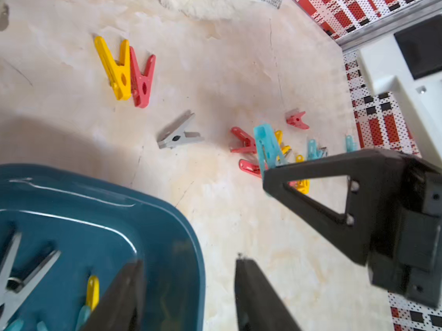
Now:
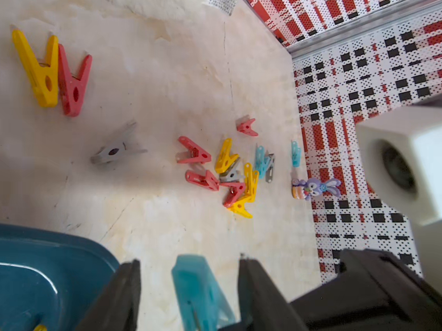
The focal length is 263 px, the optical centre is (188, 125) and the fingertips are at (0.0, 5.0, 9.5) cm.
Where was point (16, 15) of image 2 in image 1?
[97, 25]
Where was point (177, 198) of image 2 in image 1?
[232, 184]
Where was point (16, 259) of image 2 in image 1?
[106, 222]
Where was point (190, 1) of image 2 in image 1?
out of view
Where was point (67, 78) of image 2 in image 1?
[137, 75]
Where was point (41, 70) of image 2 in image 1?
[117, 69]
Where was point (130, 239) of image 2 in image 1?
[192, 218]
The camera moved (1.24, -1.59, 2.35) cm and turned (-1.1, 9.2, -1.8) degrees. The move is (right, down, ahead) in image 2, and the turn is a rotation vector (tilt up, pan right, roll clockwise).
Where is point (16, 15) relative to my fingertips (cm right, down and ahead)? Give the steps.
Match in image 1: (97, 25)
Lens distortion: small
With the camera's turn undone = (97, 25) rotated by (1.1, -9.2, 1.8) degrees = (49, 8)
Disparity in x = 49 - 16 = 33 px
Pixels from centre = 49 - 188 = -139 px
Depth = (focal length × move right - pixels from centre × move ahead) / disparity = (263 × 1.24 - (-139) × 2.35) / 33 = (326.12 - (-326.65)) / 33 = 652.77 / 33 = 19.8 cm
Right of the camera ≈ -12.9 cm
Down from the camera ≈ -7.8 cm
Offset = (right, down, depth) - fingertips = (-12.9, -7.8, 19.8) - (0.0, 5.0, 9.5) = (-12.9, -12.8, 10.3) cm
Between the fingers? no
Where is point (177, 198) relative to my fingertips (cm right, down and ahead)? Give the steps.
Match in image 1: (232, 184)
Lens distortion: small
With the camera's turn undone = (232, 184) rotated by (1.1, -9.2, 1.8) degrees = (188, 179)
Disparity in y = 179 - 198 = -19 px
Pixels from centre = 179 - 125 = 54 px
Depth = (focal length × move down - pixels from centre × move ahead) / disparity = (263 × (-1.59) - 54 × 2.35) / (-19) = (-418.17 - 126.9) / (-19) = -545.07 / (-19) = 28.7 cm
Right of the camera ≈ -1.2 cm
Down from the camera ≈ 7.4 cm
Offset = (right, down, depth) - fingertips = (-1.2, 7.4, 28.7) - (0.0, 5.0, 9.5) = (-1.2, 2.4, 19.2) cm
Between the fingers? no
